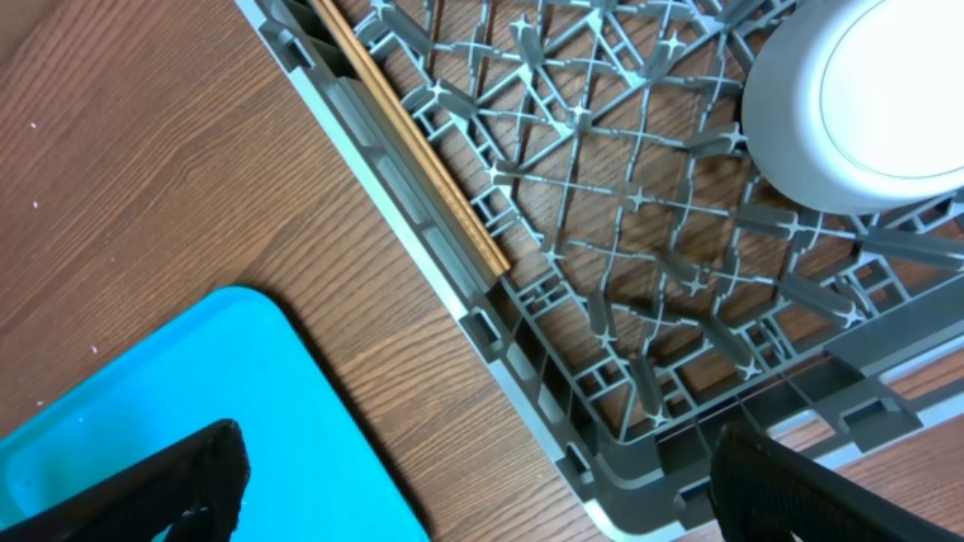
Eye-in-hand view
tip-to-grey dish rack seen at (630, 464) offset: 3.9 inches to the right, 7.0 inches down and 6.5 inches forward
